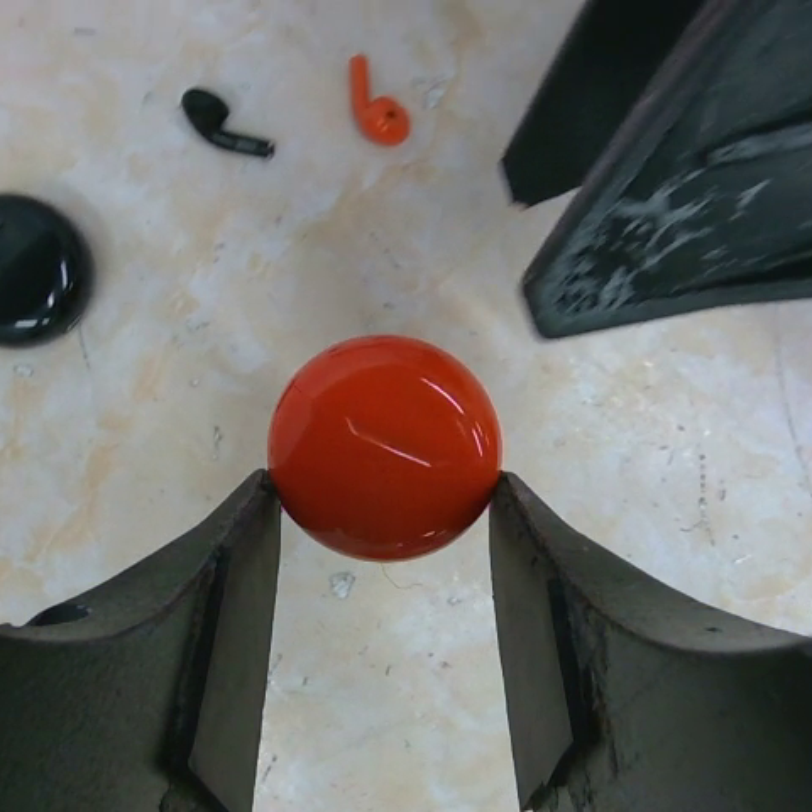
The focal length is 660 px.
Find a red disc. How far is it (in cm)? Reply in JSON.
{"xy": [384, 449], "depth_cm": 12.8}
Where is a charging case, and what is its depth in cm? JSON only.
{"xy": [9, 268], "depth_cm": 20.1}
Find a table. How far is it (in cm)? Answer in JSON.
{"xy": [647, 508], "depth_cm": 23.1}
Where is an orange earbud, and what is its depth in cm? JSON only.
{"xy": [378, 105], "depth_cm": 21.5}
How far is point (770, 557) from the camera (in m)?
0.234
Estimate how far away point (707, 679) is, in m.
0.045
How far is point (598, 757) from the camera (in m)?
0.068
